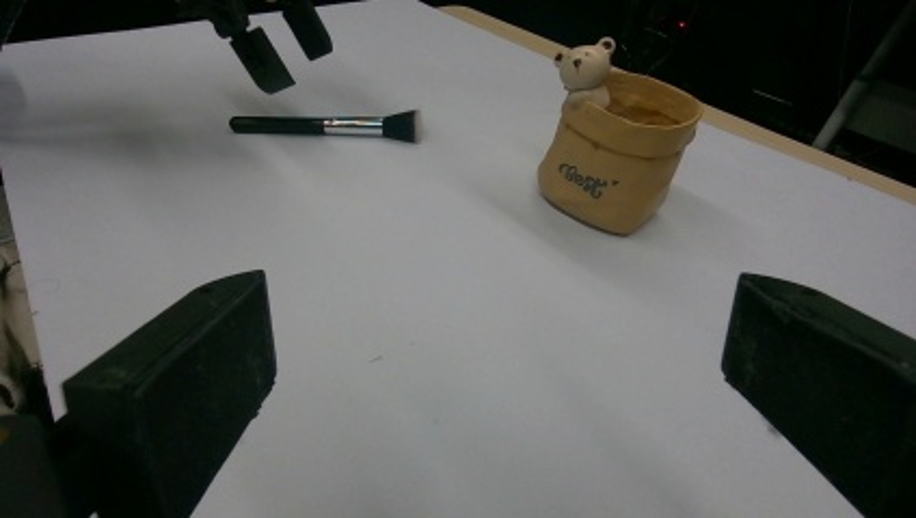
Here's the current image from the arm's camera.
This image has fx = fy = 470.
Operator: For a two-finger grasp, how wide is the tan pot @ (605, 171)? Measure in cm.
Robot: Looks like 7.2 centimetres.
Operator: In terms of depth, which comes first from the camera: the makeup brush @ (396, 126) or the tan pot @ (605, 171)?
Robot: The tan pot is closest.
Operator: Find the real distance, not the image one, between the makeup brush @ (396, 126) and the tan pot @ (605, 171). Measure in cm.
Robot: 17.2 centimetres
